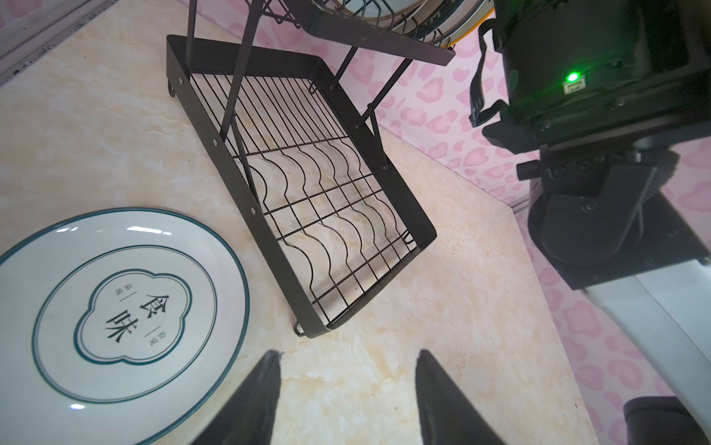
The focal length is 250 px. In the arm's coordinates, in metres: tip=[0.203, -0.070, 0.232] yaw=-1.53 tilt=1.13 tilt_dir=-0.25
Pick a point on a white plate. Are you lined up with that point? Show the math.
White plate: pixel (119, 342)
Spot straight below the gripper: (227, 387)
Gap right in the image ≈ -0.100 m
Gap up in the image ≈ 0.032 m
Image right, in the arm's axes = (cos(yaw), sin(yaw)) = (cos(-1.53), sin(-1.53)) = (0.041, -0.999)
Image up, in the arm's axes = (-sin(yaw), cos(yaw)) = (0.999, 0.041)
Move = gap right × image right + gap up × image up = -0.100 × (0.041, -0.999) + 0.032 × (0.999, 0.041) = (0.028, 0.101) m
Target = tip + move = (0.203, -0.070) + (0.028, 0.101) = (0.231, 0.031) m
Length of the move = √(0.028² + 0.101²) = 0.105 m
Lined up (within 0.02 m)? 0.105 ≥ 0.02, so no
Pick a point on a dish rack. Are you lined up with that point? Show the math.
Dish rack: pixel (339, 224)
Spot straight below the gripper: (227, 387)
Gap right in the image ≈ 0.123 m
Gap up in the image ≈ 0.218 m
Image right, in the arm's axes = (cos(yaw), sin(yaw)) = (cos(-1.53), sin(-1.53)) = (0.041, -0.999)
Image up, in the arm's axes = (-sin(yaw), cos(yaw)) = (0.999, 0.041)
Move = gap right × image right + gap up × image up = 0.123 × (0.041, -0.999) + 0.218 × (0.999, 0.041) = (0.223, -0.114) m
Target = tip + move = (0.203, -0.070) + (0.223, -0.114) = (0.426, -0.184) m
Length of the move = √(0.223² + (-0.114)²) = 0.250 m
Lined up (within 0.02 m)? 0.250 ≥ 0.02, so no
